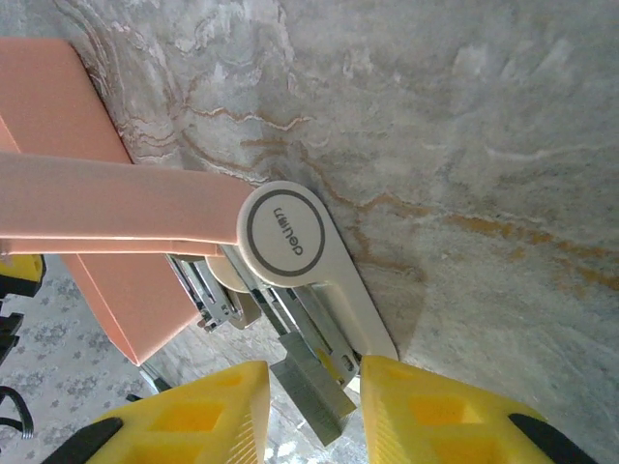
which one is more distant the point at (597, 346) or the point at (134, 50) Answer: The point at (134, 50) is farther.
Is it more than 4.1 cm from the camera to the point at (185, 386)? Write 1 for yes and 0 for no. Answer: 1
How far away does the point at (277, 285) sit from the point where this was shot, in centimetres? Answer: I'd estimate 8.8 cm.
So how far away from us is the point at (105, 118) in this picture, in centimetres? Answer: The point at (105, 118) sits about 19.4 cm away.
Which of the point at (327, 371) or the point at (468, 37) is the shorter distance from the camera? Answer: Should be the point at (468, 37).
